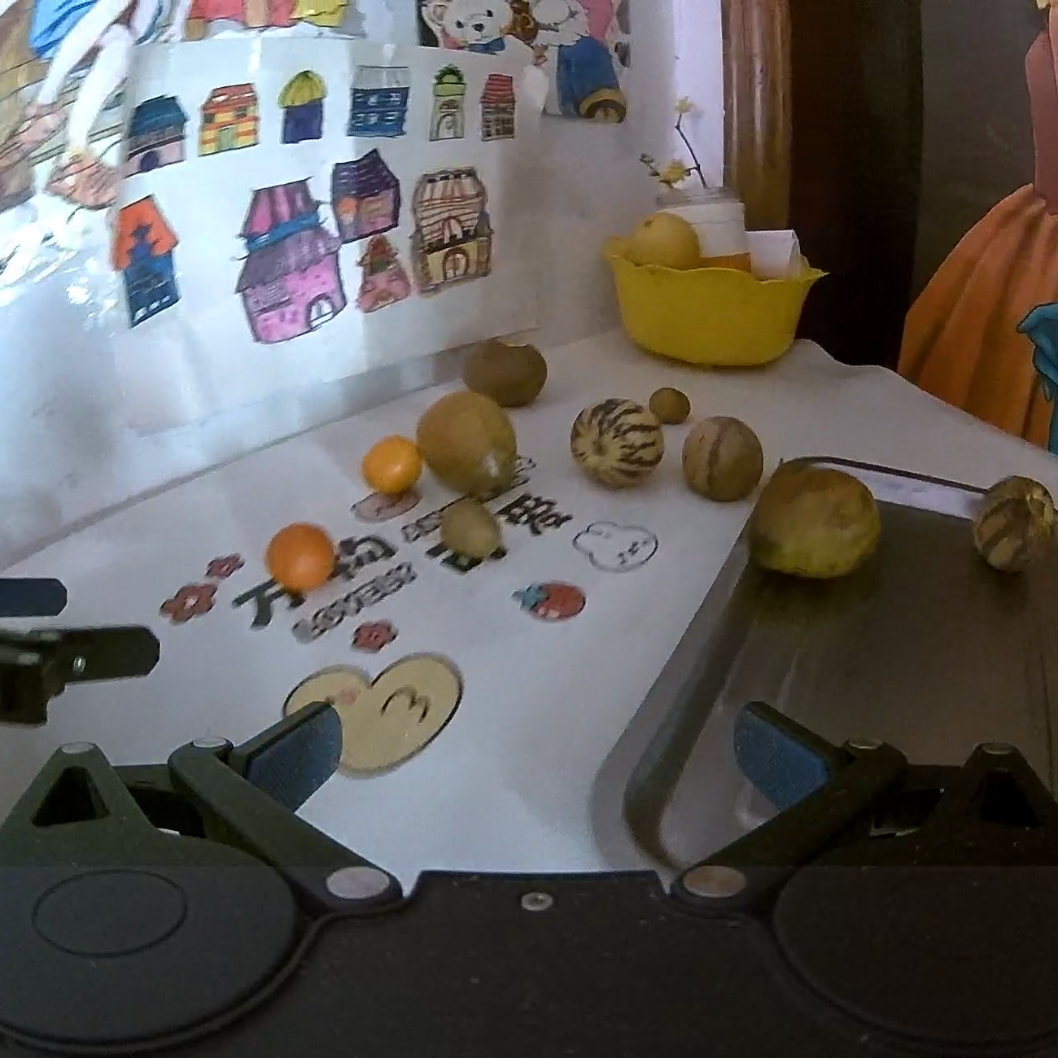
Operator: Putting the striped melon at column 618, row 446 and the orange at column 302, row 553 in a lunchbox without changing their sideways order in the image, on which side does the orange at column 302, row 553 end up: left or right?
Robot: left
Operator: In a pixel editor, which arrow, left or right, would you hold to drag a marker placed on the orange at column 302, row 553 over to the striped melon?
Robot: right
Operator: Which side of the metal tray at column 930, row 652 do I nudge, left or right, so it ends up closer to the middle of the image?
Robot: right
